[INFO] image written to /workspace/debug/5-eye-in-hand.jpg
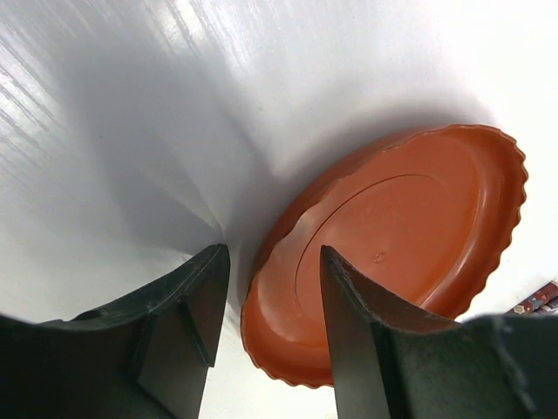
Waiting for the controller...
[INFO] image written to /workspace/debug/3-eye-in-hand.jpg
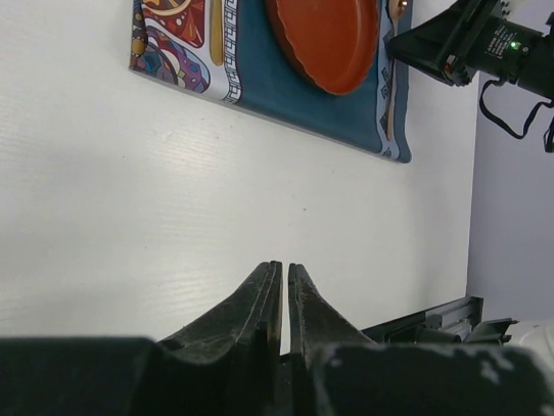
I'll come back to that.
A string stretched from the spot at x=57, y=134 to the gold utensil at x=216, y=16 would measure 148 mm.
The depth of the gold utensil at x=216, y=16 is 309 mm.
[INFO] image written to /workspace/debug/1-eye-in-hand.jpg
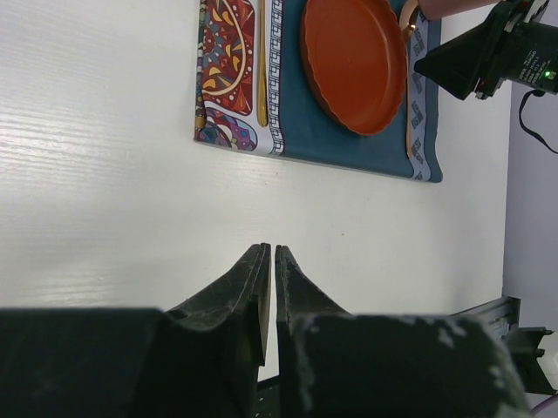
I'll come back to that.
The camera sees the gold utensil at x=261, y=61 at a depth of 314 mm.
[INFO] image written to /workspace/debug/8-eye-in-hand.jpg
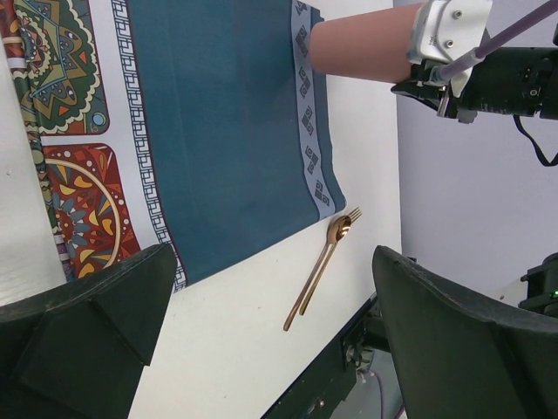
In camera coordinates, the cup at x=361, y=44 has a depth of 378 mm.
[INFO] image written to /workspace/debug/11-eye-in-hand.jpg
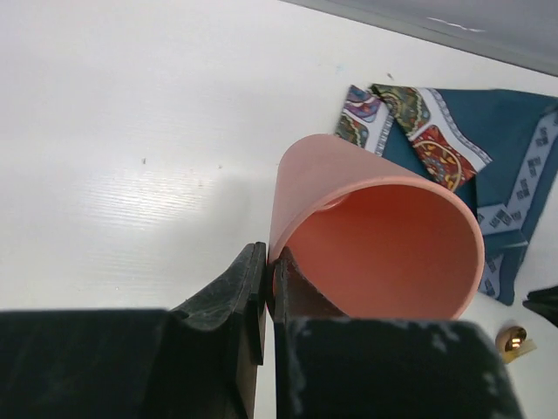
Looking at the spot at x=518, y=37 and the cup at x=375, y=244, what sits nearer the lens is the cup at x=375, y=244.
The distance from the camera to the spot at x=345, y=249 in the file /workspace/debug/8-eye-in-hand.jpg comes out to 598 mm.
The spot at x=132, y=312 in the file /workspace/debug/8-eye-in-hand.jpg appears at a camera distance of 111 mm.
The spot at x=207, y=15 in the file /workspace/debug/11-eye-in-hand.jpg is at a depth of 436 mm.
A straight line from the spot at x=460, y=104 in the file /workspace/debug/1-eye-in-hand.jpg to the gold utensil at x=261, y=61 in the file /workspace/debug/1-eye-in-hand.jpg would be 421 mm long.
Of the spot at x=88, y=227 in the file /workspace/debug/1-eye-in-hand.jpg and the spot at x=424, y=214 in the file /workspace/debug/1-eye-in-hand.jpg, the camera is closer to the spot at x=88, y=227 in the file /workspace/debug/1-eye-in-hand.jpg.
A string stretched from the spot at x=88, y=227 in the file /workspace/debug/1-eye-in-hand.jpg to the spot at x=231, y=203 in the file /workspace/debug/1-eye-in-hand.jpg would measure 115 mm.
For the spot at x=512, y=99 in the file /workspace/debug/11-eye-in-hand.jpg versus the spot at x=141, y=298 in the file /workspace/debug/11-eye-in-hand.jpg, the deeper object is the spot at x=512, y=99 in the file /workspace/debug/11-eye-in-hand.jpg.
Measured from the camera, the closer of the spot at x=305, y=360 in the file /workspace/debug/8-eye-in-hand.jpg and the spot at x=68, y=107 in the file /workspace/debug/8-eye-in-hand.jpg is the spot at x=68, y=107 in the file /workspace/debug/8-eye-in-hand.jpg.
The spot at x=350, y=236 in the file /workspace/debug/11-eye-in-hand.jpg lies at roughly 219 mm from the camera.
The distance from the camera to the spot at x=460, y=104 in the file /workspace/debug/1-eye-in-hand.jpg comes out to 579 mm.
